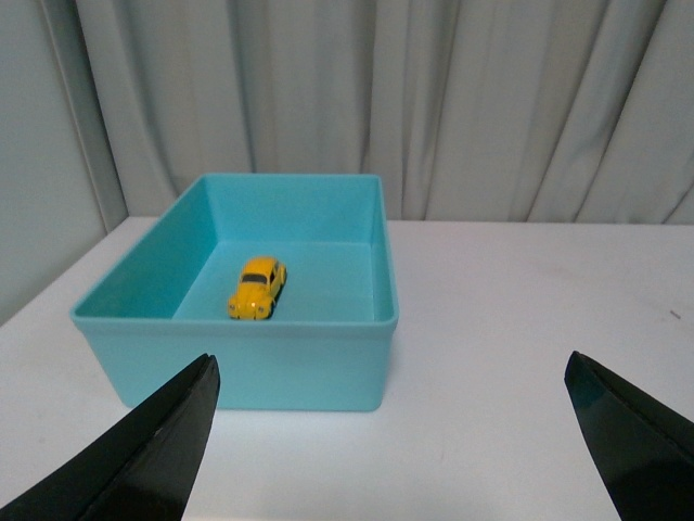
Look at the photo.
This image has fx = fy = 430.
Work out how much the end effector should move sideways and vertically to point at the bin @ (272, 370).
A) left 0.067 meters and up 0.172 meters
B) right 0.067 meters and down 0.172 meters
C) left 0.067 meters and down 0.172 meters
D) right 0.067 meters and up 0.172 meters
C)
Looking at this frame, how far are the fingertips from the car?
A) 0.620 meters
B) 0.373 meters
B)
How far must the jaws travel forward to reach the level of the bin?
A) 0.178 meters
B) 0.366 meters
A)
